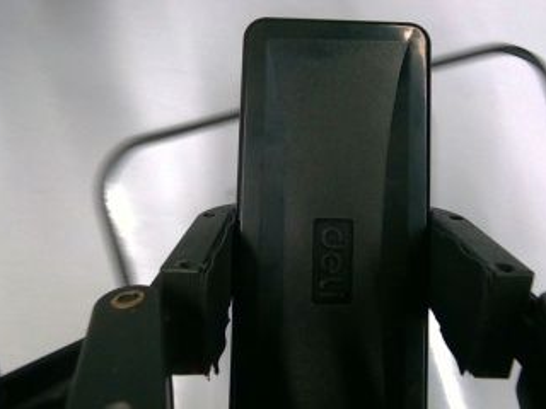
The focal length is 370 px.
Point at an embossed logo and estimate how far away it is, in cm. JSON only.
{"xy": [333, 229], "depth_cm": 8.0}
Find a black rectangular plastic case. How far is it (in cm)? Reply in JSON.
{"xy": [331, 304], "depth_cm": 7.8}
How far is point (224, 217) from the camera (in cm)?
8.5
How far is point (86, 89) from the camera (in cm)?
12.1
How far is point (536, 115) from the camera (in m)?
0.133
